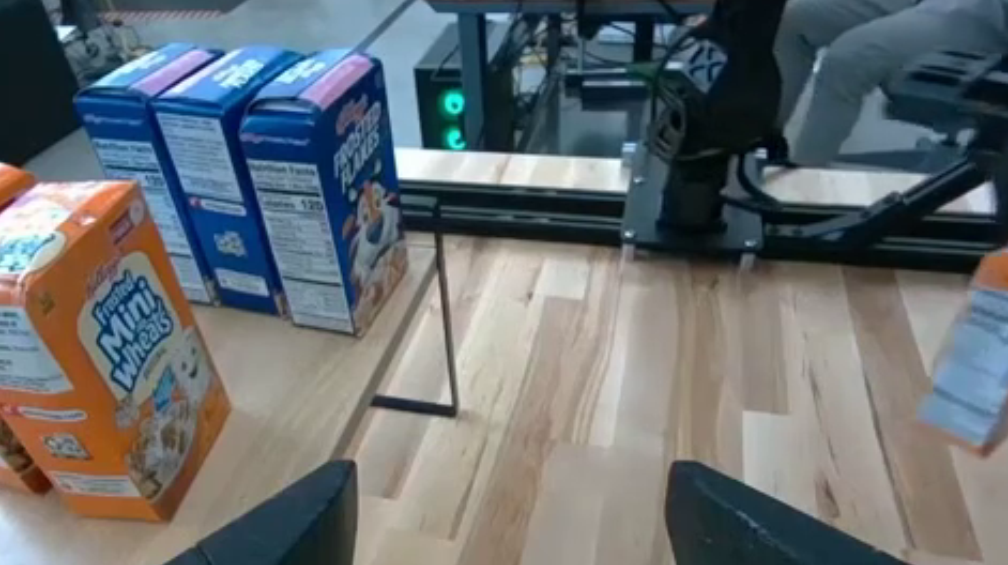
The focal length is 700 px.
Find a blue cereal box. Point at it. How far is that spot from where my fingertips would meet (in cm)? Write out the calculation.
Where the fingertips would meet: pixel (522, 495), depth ≈ 11.0 cm
Blue cereal box: pixel (200, 108), depth ≈ 31.1 cm
Ahead = object depth - fingertip depth = 31.1 - 11.0 = 20.1 cm
Right of the fingertips ≈ -12.6 cm
Down from the fingertips ≈ -13.9 cm
Straight-line distance = √(ahead² + right² + down²) = √(20.1² + (-12.6)² + (-13.9)²) = 27.5 cm
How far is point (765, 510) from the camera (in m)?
0.086
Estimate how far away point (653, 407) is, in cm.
51.8
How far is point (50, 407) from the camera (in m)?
0.241
